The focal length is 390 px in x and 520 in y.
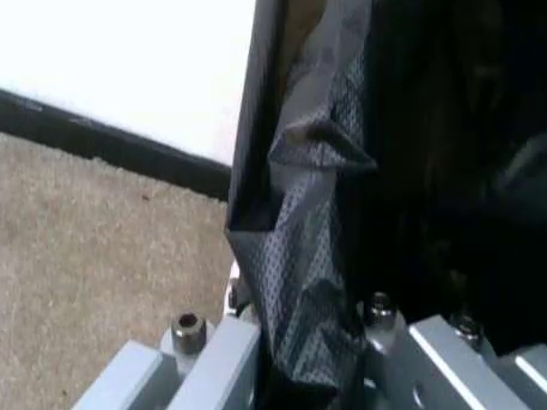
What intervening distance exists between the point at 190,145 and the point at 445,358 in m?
0.488

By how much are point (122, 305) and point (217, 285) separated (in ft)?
0.392

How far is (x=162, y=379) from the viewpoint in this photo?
80 millimetres

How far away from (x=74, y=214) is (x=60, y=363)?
0.149 m

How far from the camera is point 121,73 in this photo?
469 millimetres

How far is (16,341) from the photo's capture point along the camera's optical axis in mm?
397

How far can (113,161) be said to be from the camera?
540 mm

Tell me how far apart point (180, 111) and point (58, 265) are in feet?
0.665

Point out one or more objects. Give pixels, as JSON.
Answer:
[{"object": "film", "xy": [304, 305]}]

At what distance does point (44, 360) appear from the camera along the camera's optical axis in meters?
0.398

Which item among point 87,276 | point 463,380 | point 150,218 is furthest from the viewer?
point 150,218

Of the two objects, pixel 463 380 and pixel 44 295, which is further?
pixel 44 295

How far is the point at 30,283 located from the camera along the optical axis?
1.408 ft

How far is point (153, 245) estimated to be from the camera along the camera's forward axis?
0.507 m

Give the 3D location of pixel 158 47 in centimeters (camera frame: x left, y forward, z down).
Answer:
(13.3, 44.8, -13.7)

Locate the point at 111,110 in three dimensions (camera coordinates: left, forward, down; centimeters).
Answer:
(21.0, 50.1, -9.2)

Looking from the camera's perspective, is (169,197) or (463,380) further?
(169,197)

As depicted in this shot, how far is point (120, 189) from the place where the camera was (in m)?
0.532
